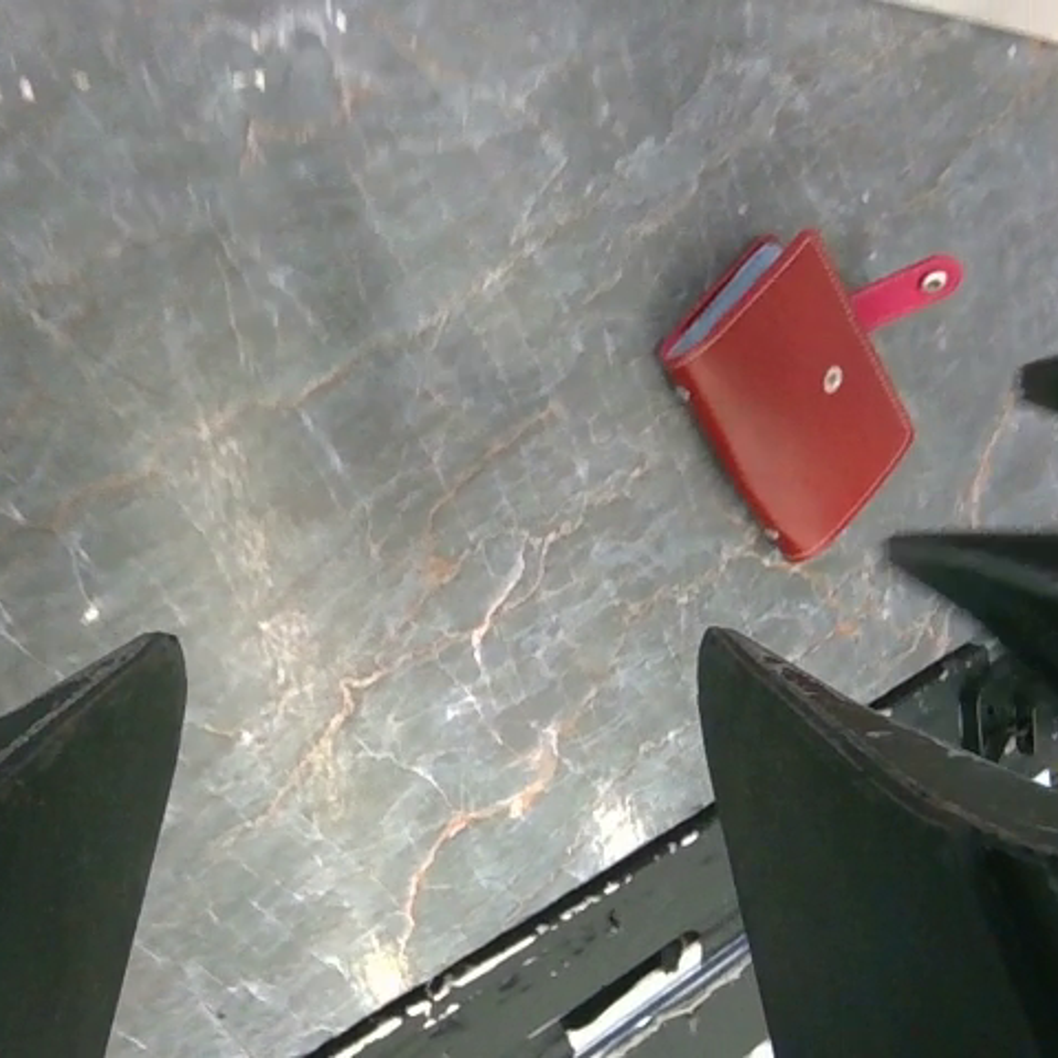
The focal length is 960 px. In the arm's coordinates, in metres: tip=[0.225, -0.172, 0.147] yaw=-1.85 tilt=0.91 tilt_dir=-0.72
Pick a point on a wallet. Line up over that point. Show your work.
Wallet: pixel (768, 353)
Spot straight below the gripper: (205, 563)
Error right in the image ≈ 0.199 m
Error up in the image ≈ 0.065 m
Image right, in the arm's axes = (cos(yaw), sin(yaw)) = (cos(-1.85), sin(-1.85)) = (-0.276, -0.961)
Image up, in the arm's axes = (-sin(yaw), cos(yaw)) = (0.961, -0.276)
Move = error right × image right + error up × image up = 0.199 × (-0.276, -0.961) + 0.065 × (0.961, -0.276) = (0.008, -0.209) m
Target = tip + move = (0.225, -0.172) + (0.008, -0.209) = (0.233, -0.381) m
Length of the move = √(0.008² + (-0.209)²) = 0.209 m
Lined up already (within 0.02 m)? 0.209 ≥ 0.02, so no
